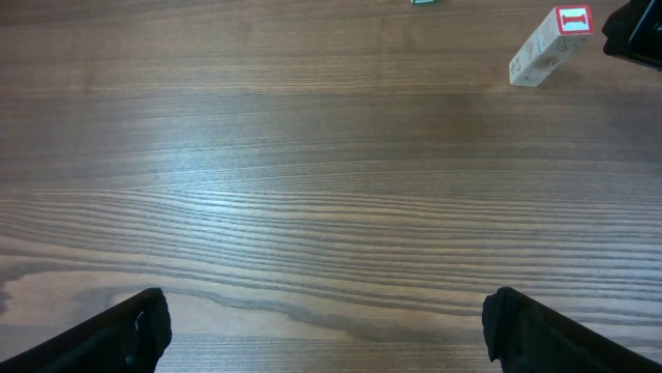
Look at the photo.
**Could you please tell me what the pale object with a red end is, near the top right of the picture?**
It is a small white box with a red end.

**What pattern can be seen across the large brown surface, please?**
Wavy, streaky wood grain

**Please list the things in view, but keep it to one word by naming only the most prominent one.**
Tabletop

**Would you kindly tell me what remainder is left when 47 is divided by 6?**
The remainder is 5.

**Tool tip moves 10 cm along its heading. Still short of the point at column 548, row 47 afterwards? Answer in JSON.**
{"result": true}

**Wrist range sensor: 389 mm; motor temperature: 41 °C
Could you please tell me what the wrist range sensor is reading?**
The wrist range sensor is reading 389 mm.

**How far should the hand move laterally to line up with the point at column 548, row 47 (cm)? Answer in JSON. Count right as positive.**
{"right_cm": 20.1}

